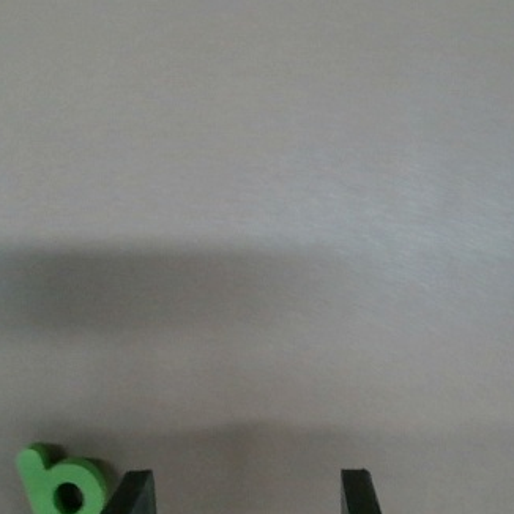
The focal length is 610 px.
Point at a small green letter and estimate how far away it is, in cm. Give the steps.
Pixel: (68, 491)
Endpoints: (29, 497), (99, 473)
Apparent span = √((99 − 29)² + (497 − 473)²) = 74 px
Actual span ≈ 2.5 cm
Depth = focal length × actual span / apparent span = 610 × 2.5 / 74 = 20.6 cm
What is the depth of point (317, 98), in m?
0.215
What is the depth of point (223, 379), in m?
0.217
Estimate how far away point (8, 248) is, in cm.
21.3
